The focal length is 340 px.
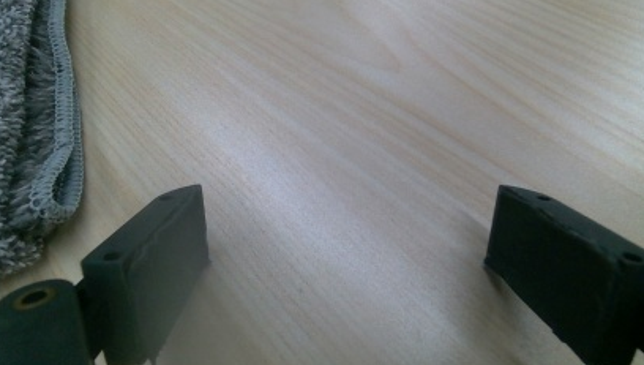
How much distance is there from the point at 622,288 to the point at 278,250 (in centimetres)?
7.8

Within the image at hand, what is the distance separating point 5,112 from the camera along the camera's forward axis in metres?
0.11

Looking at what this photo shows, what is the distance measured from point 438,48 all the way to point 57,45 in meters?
0.15

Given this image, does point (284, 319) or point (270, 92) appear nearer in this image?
point (284, 319)

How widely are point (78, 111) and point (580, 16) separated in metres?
0.21

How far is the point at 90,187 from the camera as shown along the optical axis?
113 millimetres

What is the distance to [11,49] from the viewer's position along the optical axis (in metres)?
0.12

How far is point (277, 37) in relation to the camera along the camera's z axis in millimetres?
148

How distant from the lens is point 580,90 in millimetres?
134

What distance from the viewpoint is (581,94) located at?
0.437 feet

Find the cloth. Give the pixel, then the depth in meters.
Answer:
(21, 122), 0.110 meters

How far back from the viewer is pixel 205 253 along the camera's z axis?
10.2cm

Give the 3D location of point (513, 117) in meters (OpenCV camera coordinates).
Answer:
(0.071, -0.024, 0.128)

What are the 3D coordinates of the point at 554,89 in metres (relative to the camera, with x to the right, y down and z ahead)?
(0.091, -0.036, 0.134)

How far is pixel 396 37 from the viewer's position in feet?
0.48

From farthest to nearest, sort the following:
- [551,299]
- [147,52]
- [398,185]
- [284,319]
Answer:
1. [147,52]
2. [398,185]
3. [284,319]
4. [551,299]

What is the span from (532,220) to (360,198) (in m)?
0.05

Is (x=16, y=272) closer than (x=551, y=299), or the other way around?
(x=551, y=299)
